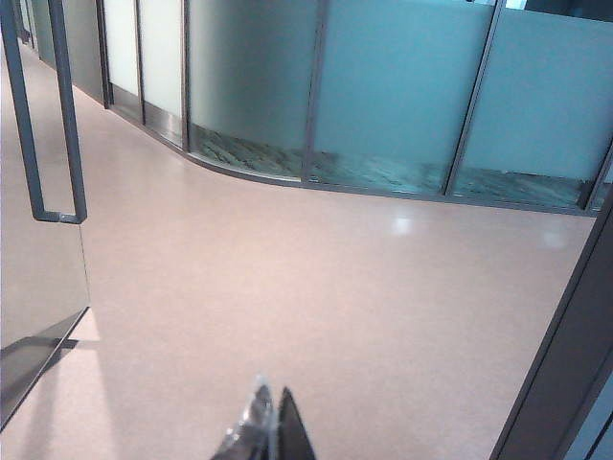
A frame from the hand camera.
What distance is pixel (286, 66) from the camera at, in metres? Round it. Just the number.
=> 2.5
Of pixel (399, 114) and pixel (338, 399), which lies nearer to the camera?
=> pixel (338, 399)
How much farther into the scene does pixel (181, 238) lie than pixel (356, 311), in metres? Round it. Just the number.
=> 0.3
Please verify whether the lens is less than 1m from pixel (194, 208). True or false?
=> False
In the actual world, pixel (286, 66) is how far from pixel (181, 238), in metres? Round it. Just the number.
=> 1.2
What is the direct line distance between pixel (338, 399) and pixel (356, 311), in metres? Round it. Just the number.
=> 0.4
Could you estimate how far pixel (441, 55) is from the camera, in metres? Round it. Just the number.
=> 2.5
